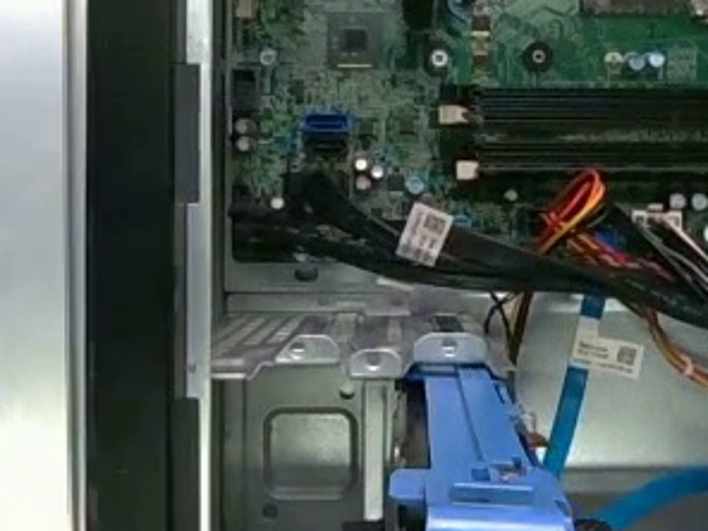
What's the front-to-back distance from the spot at pixel (87, 216) to the spot at pixel (417, 94), relative to the camera? Tell me briefly.
Approximately 5.9 inches.
Who is nearer to the camera, the spot at pixel (147, 247) or the spot at pixel (34, 99)? Answer in a sentence.
The closer one is the spot at pixel (147, 247).
Which one is farther, camera-wise: the spot at pixel (355, 104) or the spot at pixel (101, 491)? Answer in a sentence.
The farther one is the spot at pixel (355, 104).
Estimate the true distance between the spot at pixel (417, 94) and the spot at pixel (87, 216). Tell me briefly.
7.1 inches
Compute the depth of the spot at pixel (211, 412) in camera coordinates. Tell me briefly.
About 8.8 inches from the camera.
What is the true 3D distance from the spot at pixel (147, 247) to the spot at pixel (355, 104)? Answer in a sentence.
I get 6.6 inches.
